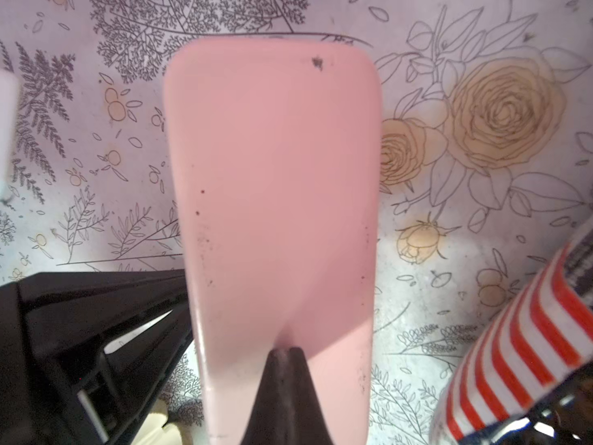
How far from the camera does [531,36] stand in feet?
0.351

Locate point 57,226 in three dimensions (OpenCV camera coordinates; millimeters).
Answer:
(-160, 2, 175)

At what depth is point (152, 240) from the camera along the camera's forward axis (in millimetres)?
163

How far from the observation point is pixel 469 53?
0.367 feet

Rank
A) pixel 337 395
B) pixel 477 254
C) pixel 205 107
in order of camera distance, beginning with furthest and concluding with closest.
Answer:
pixel 477 254 > pixel 337 395 > pixel 205 107

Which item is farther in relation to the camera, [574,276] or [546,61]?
[546,61]

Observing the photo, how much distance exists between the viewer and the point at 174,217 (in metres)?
0.156

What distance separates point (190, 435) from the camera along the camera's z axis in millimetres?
196

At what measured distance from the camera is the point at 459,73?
0.114 metres

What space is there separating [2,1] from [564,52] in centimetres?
27.9

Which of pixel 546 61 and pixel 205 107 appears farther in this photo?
pixel 546 61

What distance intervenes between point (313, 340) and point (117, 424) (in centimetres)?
8.1

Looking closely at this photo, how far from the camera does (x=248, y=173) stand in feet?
0.260

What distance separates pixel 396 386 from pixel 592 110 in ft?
0.476

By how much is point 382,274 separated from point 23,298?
5.70 inches

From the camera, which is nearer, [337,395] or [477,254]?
[337,395]

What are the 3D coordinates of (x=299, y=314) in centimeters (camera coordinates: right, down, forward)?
(0.1, 2.9, 9.3)

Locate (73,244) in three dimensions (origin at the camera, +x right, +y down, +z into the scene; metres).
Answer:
(-0.149, 0.014, 0.176)

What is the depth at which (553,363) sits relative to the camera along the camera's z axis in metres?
0.083

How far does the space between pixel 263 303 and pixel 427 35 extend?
118mm

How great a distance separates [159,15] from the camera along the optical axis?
13.0 centimetres

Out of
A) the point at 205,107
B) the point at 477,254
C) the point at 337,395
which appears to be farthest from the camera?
the point at 477,254

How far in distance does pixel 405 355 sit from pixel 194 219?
0.429 ft
